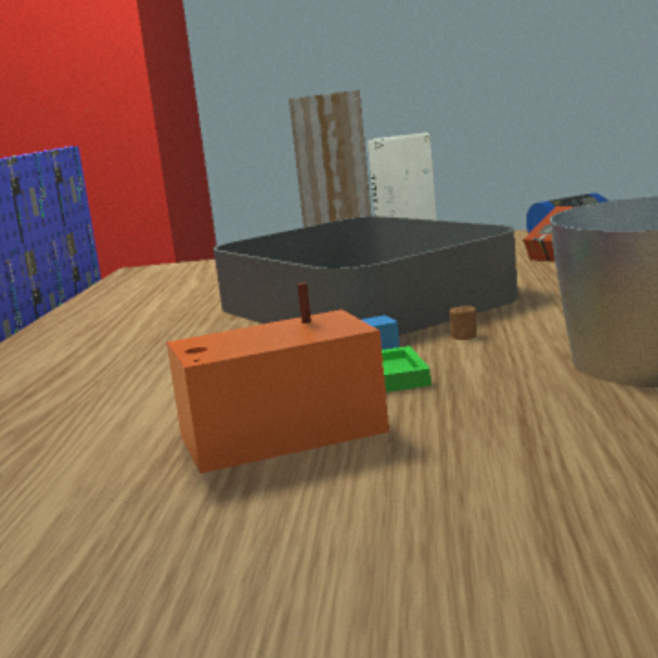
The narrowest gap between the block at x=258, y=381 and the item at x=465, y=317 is 18.4 centimetres.
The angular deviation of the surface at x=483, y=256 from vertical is 0 deg.
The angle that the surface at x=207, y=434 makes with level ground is 90 deg.
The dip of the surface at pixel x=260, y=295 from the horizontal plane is 90 deg.
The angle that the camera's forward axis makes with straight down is 76 deg.
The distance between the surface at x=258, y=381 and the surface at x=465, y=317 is 31.1 centimetres.
